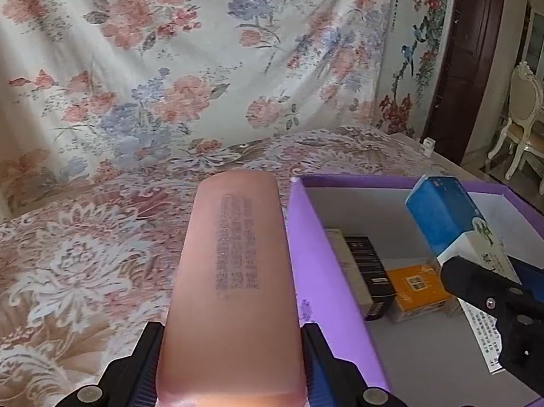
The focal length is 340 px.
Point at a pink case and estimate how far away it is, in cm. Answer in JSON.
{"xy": [231, 355], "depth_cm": 9.9}
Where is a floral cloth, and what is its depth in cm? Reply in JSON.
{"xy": [79, 271], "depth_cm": 35.4}
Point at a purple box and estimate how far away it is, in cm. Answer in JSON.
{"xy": [426, 360], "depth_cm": 27.1}
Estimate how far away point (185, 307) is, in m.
0.114
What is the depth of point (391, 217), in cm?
33.1
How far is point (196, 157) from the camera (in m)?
0.547
